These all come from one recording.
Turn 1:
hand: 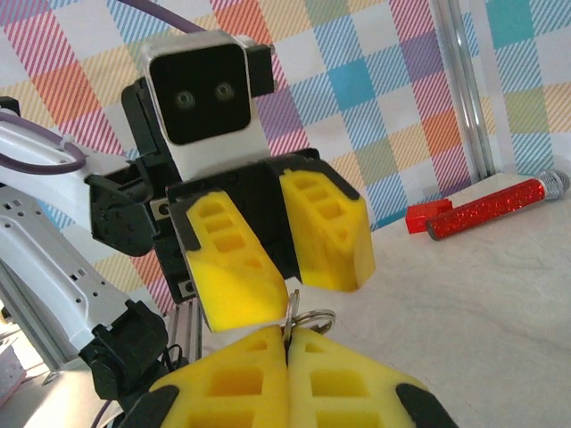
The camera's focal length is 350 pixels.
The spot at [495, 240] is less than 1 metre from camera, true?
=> yes
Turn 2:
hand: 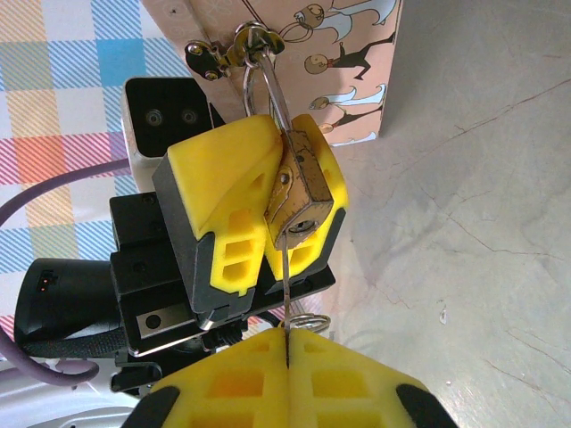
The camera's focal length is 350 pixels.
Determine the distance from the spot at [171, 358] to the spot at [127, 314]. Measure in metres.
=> 0.124
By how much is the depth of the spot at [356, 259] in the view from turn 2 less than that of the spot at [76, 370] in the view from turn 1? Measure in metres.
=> 0.346
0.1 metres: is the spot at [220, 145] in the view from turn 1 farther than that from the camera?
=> yes
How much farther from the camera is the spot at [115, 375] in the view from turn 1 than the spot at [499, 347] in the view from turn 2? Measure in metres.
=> 0.235
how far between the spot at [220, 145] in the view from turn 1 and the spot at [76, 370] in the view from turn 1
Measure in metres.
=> 0.676
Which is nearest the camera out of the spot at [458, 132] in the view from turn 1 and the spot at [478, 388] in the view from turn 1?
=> spot at [478, 388] in the view from turn 1
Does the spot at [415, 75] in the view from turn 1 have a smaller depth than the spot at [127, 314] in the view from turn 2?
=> no
